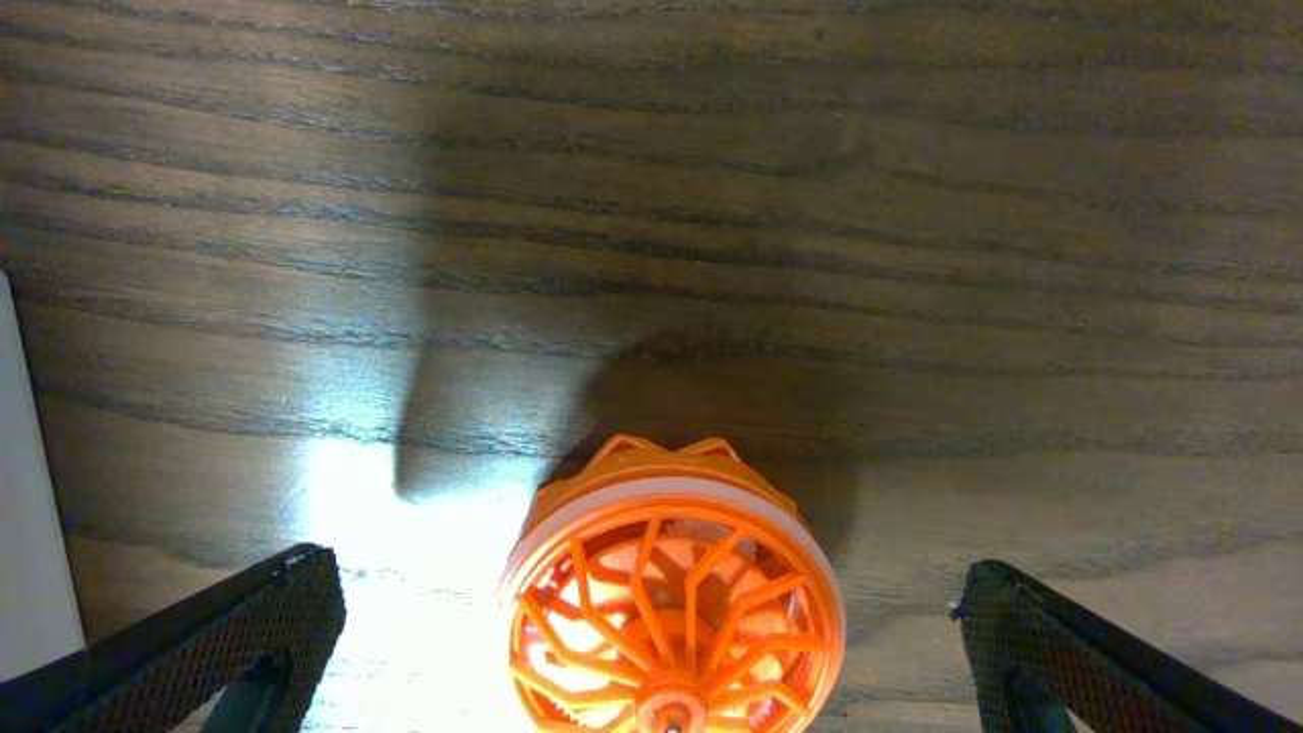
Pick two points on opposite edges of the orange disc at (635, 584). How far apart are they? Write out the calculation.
True span ≈ 4.7 cm
Edge pixels: (501, 584), (835, 584)
Span in pixels = 835 − 501 = 334 px
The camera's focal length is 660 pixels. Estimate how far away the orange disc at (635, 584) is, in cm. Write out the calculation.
Distance = focal length × true span ÷ span in pixels = 660 × 4.7 ÷ 334 = 9.3 cm
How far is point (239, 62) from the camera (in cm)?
9.5
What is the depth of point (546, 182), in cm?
10.0
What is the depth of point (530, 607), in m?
0.09
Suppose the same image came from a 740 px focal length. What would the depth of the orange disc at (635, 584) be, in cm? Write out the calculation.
Distance = focal length × true span ÷ span in pixels = 740 × 4.7 ÷ 334 = 10.4 cm
